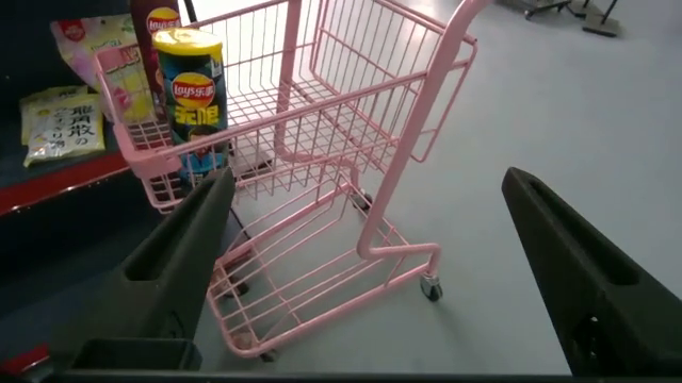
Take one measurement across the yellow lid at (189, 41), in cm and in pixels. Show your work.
True size ~ 6.4 cm
Endpoints: (152, 40), (220, 43)
Size in the image = sqrt((220 - 152)**2 + (43 - 40)**2) = 68 px
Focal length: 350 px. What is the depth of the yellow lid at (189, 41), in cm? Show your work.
Depth = focal length * true size / size in the image = 350 * 6.4 / 68 = 32.9 cm
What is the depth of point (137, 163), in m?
0.350
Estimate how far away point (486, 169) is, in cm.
146.3
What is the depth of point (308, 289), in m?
1.012
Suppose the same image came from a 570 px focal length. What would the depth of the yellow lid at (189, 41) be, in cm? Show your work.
Depth = focal length * true size / size in the image = 570 * 6.4 / 68 = 53.6 cm
